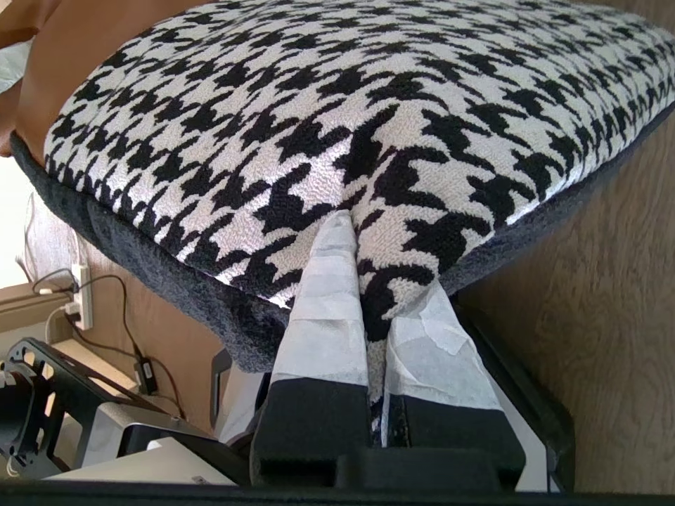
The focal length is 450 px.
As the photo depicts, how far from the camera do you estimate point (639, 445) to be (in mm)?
604

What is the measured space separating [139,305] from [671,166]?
1.411 meters

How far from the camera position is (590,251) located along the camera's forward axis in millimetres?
605

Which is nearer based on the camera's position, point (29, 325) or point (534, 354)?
point (534, 354)

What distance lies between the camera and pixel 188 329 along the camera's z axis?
1.289 metres

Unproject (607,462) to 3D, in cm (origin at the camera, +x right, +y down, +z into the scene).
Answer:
(37.2, 29.0, 63.3)

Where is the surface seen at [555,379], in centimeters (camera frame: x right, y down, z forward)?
(31.2, 18.1, 65.7)

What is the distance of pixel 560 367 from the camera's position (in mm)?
650

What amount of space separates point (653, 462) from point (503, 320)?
253 mm

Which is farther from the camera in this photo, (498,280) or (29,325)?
(29,325)

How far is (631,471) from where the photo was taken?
616mm

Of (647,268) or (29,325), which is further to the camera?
(29,325)

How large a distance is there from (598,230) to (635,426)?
0.265 meters

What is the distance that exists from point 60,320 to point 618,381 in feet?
5.789

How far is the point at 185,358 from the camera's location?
1326 mm

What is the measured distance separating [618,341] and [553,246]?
14.7 centimetres

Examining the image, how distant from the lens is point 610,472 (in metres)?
0.633

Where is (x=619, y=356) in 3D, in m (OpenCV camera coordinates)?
(0.368, 0.136, 0.602)

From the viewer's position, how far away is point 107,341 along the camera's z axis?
160.9 cm

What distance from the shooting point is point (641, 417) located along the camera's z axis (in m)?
0.598

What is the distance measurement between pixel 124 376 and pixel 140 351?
130 millimetres
